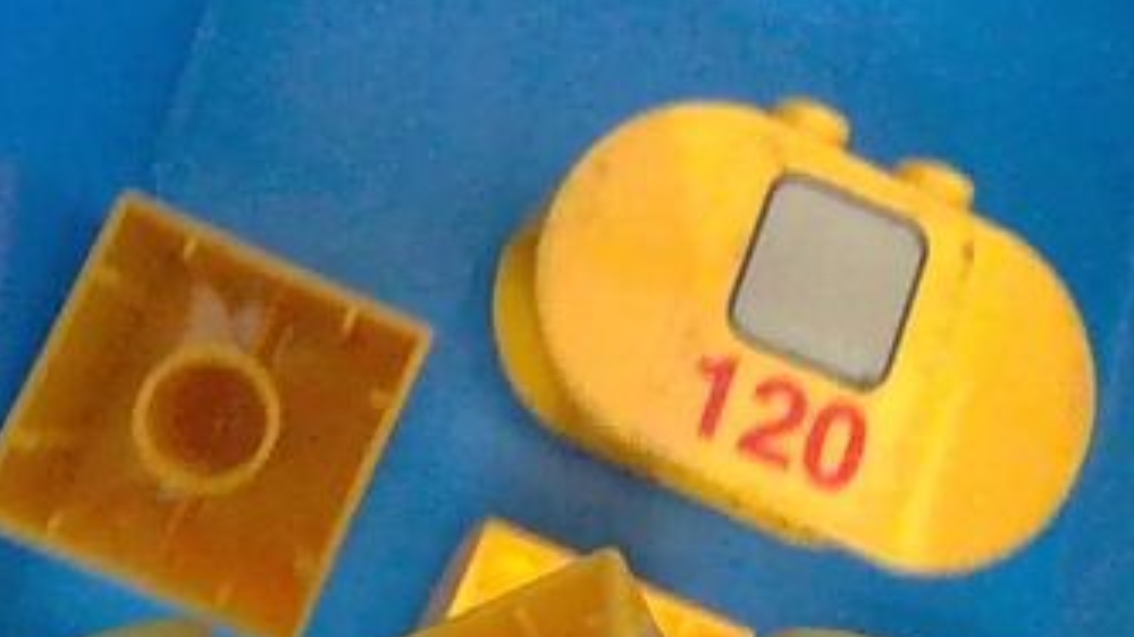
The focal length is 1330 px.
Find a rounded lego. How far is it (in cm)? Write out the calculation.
Pixel: (808, 342)
Endpoints: (550, 204), (1084, 453)
Size in the image = sqrt((1084 - 550)^2 + (453 - 204)^2) = 589 px
Actual size: about 6.3 cm
Distance = focal length * actual size / size in the image = 1330 * 6.3 / 589 = 14.2 cm
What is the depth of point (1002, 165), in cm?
17.9
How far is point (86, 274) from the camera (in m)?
0.121
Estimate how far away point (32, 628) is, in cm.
15.3
